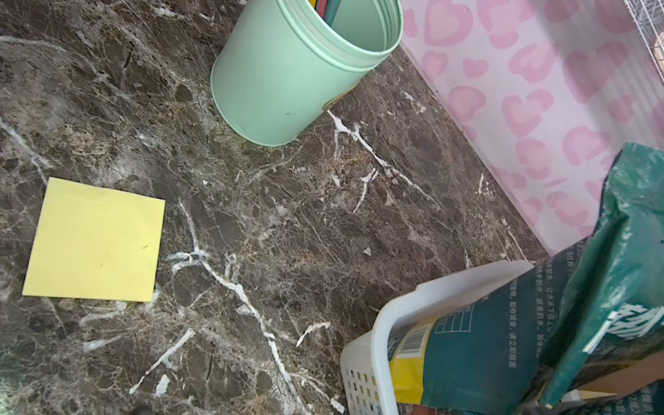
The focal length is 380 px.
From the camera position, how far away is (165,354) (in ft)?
0.939

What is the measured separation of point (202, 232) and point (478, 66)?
45.2 cm

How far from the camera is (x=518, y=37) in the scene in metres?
0.505

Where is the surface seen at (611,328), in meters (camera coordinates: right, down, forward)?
(0.147, 0.059, 0.192)

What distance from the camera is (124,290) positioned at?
28.0 cm

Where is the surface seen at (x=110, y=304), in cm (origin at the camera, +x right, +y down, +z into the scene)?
(-16.0, 6.6, 27.5)

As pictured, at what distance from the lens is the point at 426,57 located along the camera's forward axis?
1.909 feet

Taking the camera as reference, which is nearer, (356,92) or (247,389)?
(247,389)

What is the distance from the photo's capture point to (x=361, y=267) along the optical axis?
413 mm

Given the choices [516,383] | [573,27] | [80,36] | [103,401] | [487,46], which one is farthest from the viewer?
[487,46]

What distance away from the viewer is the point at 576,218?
2.049 feet

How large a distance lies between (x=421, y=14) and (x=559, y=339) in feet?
1.563

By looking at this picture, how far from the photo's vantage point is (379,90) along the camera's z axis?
51.3cm

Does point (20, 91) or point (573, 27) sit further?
point (573, 27)

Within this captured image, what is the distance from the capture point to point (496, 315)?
250mm

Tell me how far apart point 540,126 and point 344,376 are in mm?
454

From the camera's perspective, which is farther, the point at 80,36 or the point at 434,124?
the point at 434,124

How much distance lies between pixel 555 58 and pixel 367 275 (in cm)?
37.6

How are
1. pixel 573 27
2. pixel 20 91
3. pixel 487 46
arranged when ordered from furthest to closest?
pixel 487 46 → pixel 573 27 → pixel 20 91

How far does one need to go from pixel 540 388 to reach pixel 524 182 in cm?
48.2

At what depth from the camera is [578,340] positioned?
184mm

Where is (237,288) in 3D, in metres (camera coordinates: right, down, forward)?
(-0.083, 0.067, 0.330)

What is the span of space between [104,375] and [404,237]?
326mm
